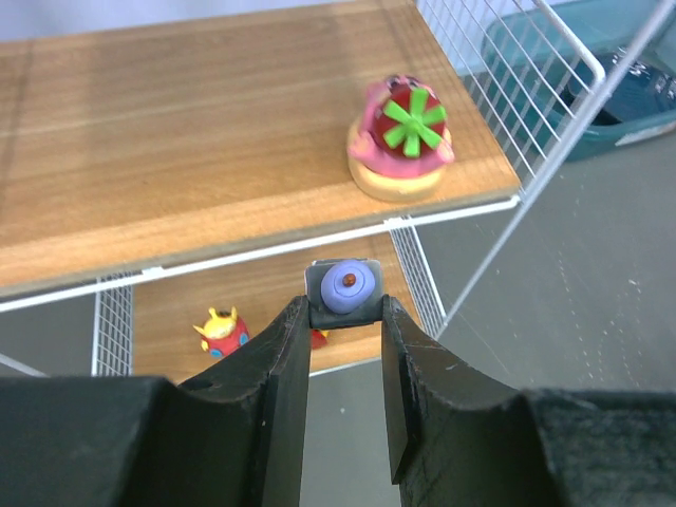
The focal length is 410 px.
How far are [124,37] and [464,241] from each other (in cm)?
39.4

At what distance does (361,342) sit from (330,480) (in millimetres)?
128

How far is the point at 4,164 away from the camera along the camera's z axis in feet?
0.719

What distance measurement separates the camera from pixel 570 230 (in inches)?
20.27

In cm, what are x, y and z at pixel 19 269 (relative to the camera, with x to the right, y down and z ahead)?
(-15.0, 0.7, 18.8)

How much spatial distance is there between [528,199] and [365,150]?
0.097 meters

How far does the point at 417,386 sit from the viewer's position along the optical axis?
72 mm

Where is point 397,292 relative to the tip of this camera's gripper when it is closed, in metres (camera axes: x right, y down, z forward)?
(0.058, 0.022, 0.302)

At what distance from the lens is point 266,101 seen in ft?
0.810

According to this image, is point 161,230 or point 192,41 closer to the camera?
point 161,230

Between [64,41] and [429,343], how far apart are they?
12.44 inches

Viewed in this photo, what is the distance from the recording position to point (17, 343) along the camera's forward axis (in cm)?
42.0

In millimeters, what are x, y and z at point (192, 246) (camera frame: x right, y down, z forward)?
(-72, -4, 196)

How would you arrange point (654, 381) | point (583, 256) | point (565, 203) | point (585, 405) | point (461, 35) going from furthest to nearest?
1. point (461, 35)
2. point (565, 203)
3. point (583, 256)
4. point (654, 381)
5. point (585, 405)

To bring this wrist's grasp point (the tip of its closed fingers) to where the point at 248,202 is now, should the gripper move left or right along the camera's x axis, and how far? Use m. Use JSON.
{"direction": "left", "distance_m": 0.049}

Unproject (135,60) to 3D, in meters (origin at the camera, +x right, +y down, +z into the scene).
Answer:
(-0.134, -0.125, 0.264)

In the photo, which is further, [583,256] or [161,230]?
[583,256]

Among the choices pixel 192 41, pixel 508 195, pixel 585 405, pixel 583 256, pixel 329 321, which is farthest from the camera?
pixel 583 256

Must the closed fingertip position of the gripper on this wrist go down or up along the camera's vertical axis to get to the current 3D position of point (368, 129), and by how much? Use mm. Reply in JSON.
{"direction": "up", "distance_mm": 78}

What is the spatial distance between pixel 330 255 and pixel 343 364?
0.125 meters

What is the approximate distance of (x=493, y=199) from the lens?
0.231 meters

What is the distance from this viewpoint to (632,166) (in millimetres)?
574

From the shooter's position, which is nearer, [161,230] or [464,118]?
[161,230]

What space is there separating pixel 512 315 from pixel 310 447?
25.7 cm

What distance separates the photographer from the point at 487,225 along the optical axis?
0.515 m

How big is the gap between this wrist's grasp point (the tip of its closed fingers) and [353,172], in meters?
0.086

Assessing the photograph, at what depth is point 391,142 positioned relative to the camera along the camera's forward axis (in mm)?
171
